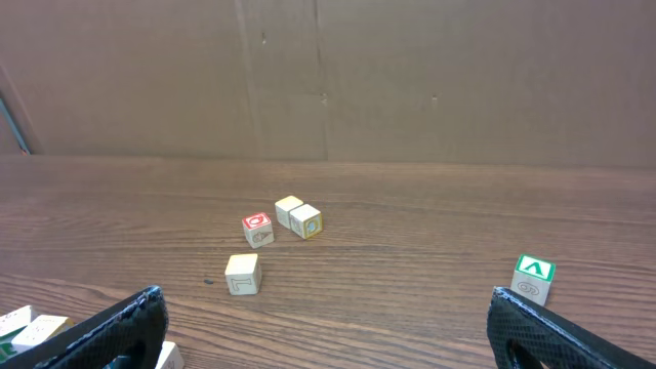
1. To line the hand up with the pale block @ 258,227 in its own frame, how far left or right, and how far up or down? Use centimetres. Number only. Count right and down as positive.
-8.5, 15.1
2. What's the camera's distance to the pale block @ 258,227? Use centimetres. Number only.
41.5
